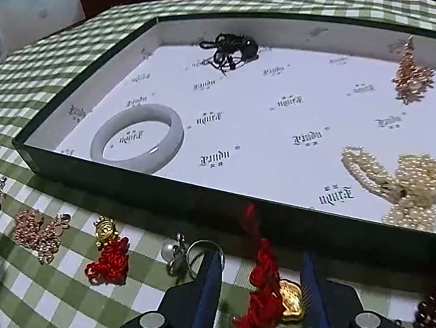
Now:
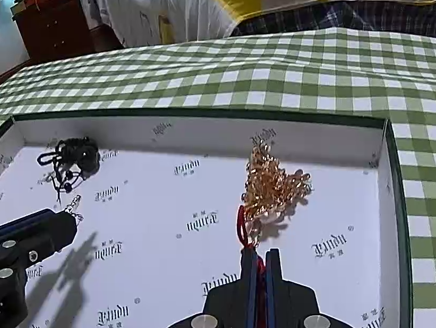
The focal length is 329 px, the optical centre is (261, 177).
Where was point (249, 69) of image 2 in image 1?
[367, 10]
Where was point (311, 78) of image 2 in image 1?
[414, 22]
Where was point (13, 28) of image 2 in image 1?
out of view
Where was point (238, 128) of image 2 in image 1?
[380, 37]
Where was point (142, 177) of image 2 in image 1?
[302, 63]
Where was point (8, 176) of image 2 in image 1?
[151, 64]
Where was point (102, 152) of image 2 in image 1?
[259, 46]
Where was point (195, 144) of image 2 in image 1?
[343, 46]
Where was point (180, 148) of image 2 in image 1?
[329, 49]
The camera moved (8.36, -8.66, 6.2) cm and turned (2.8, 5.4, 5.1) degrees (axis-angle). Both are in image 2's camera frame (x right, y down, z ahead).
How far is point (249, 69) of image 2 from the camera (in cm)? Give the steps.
In image 1: (367, 10)
Lens distortion: too large to triangulate
Estimated depth: about 28.7 cm
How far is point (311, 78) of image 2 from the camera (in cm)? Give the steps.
In image 1: (414, 22)
Lens distortion: too large to triangulate
Estimated depth: about 27.5 cm
